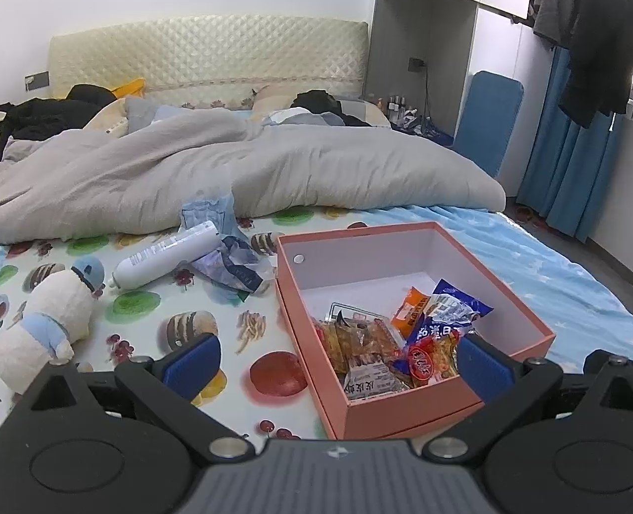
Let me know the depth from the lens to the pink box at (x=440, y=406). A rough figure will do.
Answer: roughly 39 centimeters
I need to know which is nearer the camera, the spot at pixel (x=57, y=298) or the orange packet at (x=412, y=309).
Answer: the spot at pixel (x=57, y=298)
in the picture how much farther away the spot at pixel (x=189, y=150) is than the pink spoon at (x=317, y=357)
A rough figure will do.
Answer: This image doesn't seem to have a pink spoon in it.
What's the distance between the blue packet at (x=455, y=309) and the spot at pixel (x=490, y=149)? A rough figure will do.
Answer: roughly 148 centimeters
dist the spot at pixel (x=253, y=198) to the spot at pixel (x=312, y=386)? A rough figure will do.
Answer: roughly 52 centimeters
